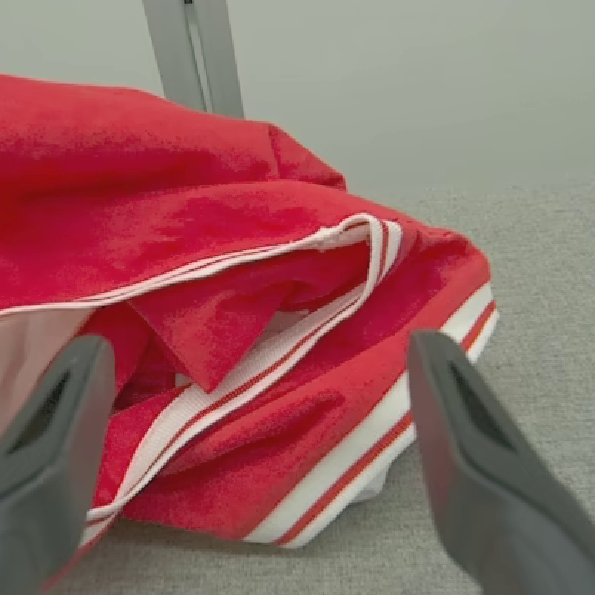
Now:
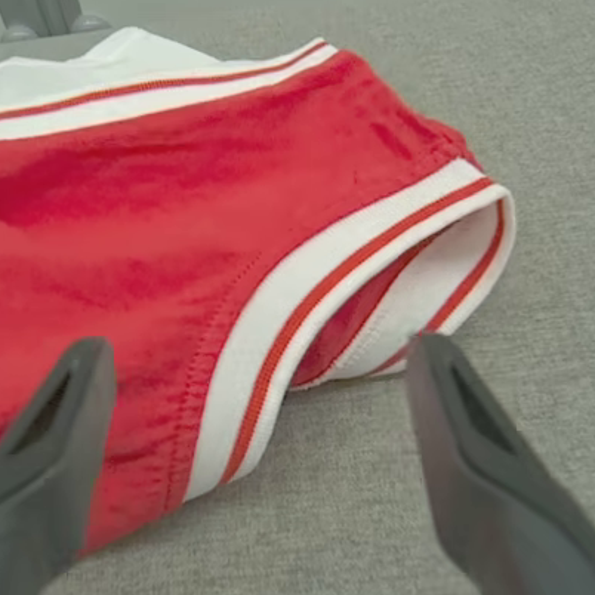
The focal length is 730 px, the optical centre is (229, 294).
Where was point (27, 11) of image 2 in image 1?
hidden
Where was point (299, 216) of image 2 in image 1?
moved
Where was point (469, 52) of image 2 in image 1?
out of view
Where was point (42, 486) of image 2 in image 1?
on the gripper
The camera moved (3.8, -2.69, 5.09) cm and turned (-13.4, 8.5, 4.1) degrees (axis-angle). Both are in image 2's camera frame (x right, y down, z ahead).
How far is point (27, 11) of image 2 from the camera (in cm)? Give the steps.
Same point in image 1: hidden, so can't triangulate
Depth ≈ 67.4 cm
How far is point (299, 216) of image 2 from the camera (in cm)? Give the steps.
Same point in image 1: it moved, so can't triangulate
Depth ≈ 19.7 cm
